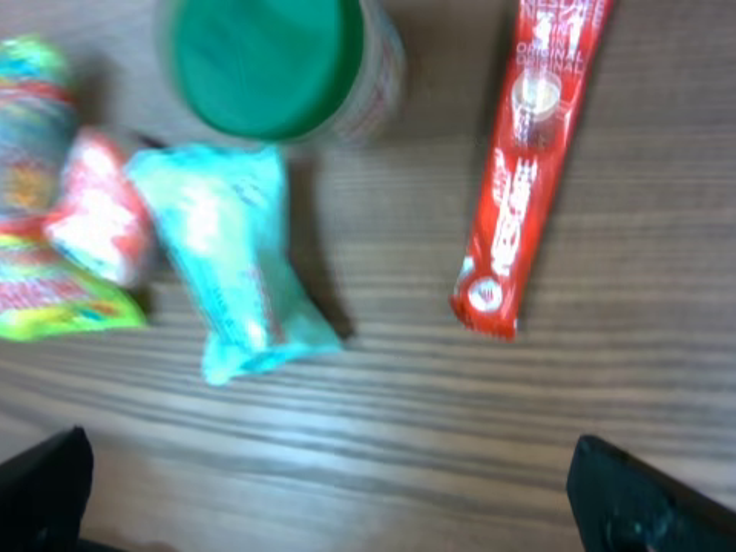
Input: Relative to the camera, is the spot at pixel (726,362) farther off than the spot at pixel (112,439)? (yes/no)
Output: No.
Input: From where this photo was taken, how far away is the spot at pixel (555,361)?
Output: 229 mm.
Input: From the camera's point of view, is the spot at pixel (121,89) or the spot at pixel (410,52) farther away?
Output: The spot at pixel (121,89).
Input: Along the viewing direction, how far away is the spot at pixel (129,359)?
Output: 311 mm.
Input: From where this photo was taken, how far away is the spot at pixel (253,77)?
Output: 158 mm.
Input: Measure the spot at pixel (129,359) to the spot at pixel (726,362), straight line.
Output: 315 mm.
